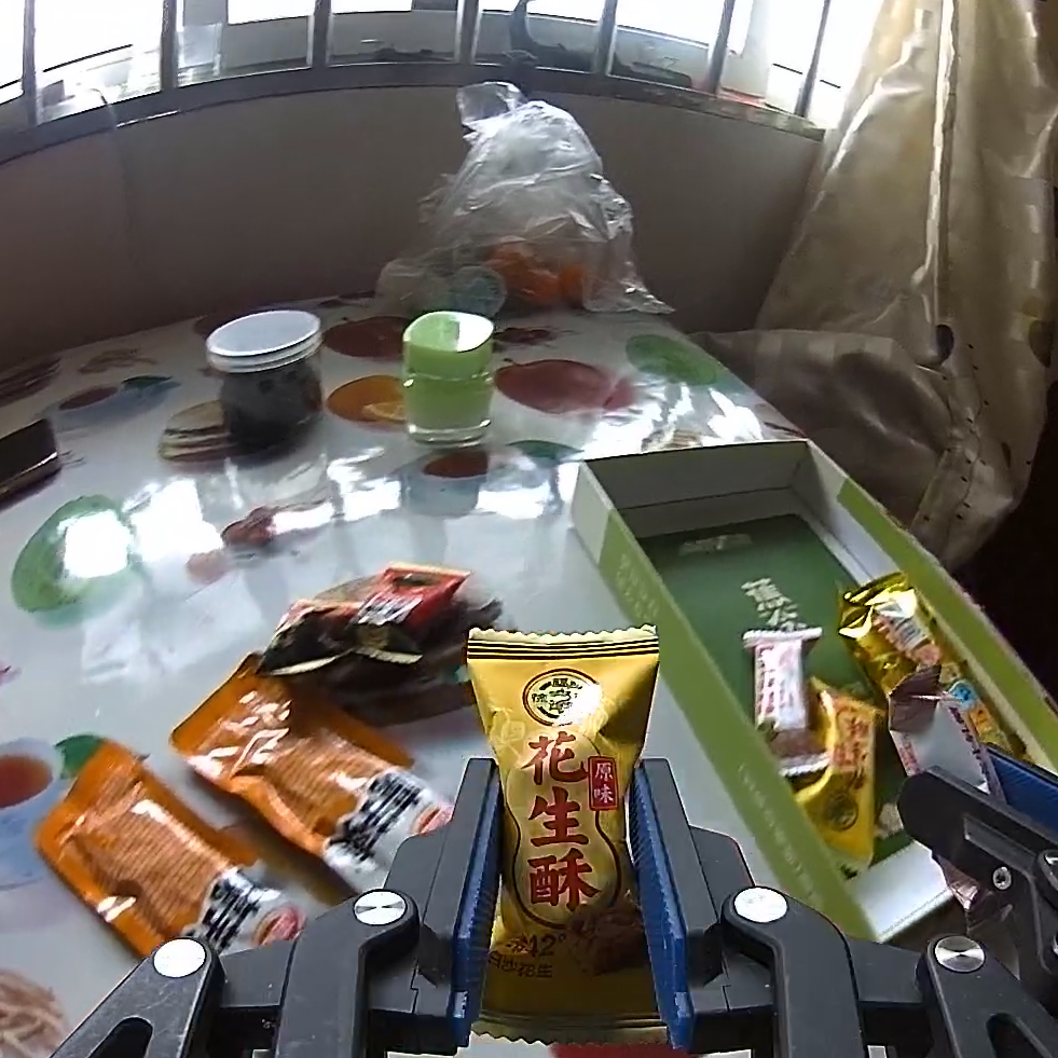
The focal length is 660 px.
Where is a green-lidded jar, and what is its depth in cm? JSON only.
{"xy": [447, 373], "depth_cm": 34.6}
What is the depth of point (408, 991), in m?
0.068
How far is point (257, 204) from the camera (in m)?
0.474
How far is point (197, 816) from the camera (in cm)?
19.7
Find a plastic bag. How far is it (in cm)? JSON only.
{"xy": [532, 203], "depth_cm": 44.7}
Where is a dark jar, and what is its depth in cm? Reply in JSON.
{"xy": [264, 373], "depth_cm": 33.9}
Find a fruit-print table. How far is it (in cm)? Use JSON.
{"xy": [25, 578], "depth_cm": 26.4}
